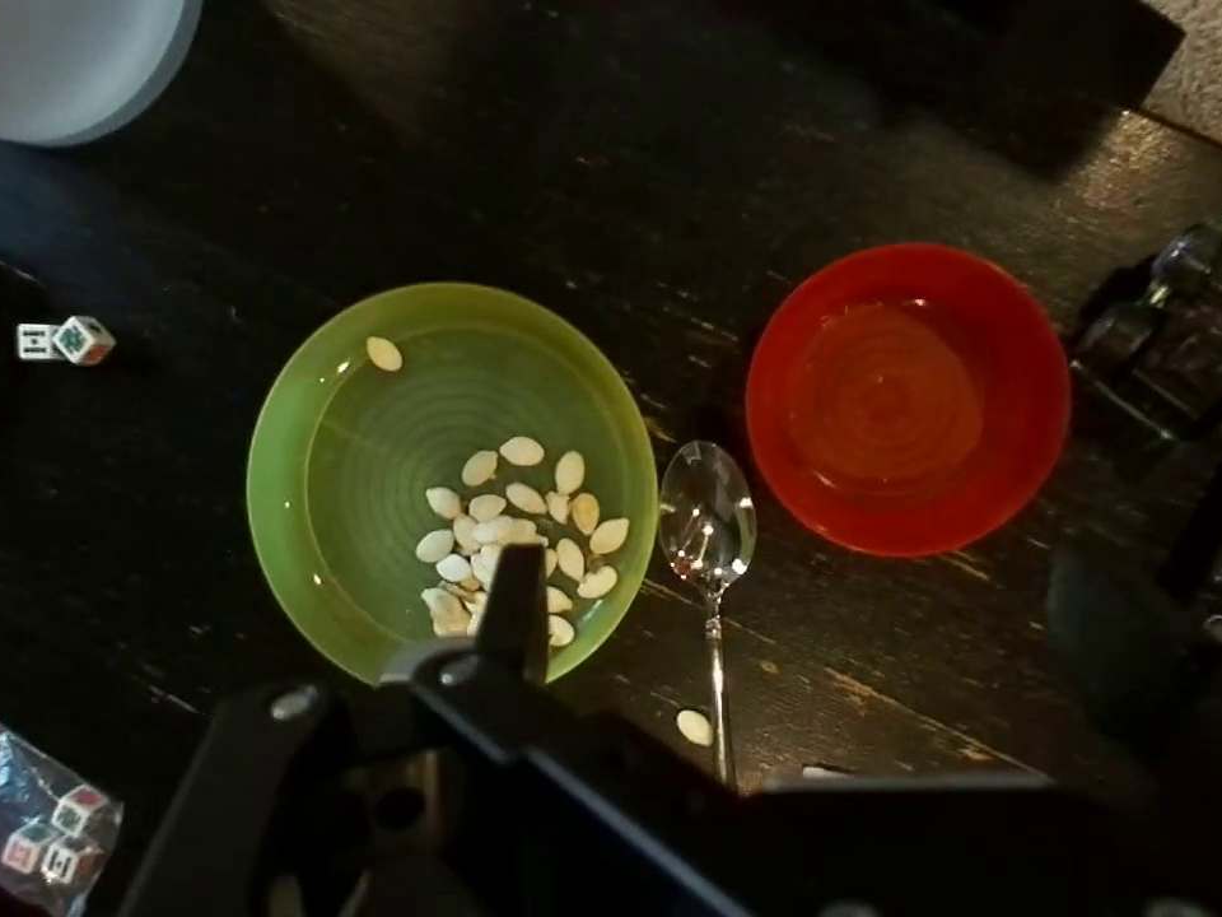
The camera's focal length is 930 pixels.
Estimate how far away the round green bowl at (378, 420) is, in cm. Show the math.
Real size: about 18.5 cm
Edge pixels: (246, 485), (656, 479)
Apparent size = sqrt((656 - 246)^2 + (485 - 479)^2) = 410 px
Distance from the camera = focal length * real size / apparent size = 930 * 18.5 / 410 = 42.0 cm
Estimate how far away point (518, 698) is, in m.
0.110
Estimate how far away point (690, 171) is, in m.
0.405
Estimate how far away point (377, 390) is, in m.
0.425
